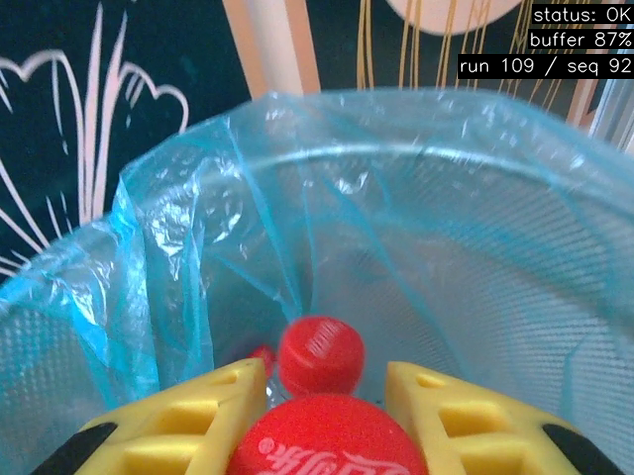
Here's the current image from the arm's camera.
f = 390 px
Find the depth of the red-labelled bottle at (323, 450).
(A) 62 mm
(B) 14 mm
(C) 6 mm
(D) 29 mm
(A)
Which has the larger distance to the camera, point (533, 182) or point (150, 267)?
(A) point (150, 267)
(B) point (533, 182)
(A)
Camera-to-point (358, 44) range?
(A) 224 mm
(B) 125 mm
(A)
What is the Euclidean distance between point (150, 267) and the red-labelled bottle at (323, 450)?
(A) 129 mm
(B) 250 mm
(A)
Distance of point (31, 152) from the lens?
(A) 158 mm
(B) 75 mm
(A)
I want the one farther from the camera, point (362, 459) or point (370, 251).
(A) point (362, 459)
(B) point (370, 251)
(B)
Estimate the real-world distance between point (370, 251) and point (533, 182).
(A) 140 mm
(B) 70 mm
(B)
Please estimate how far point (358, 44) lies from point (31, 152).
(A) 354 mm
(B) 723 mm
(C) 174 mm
(C)
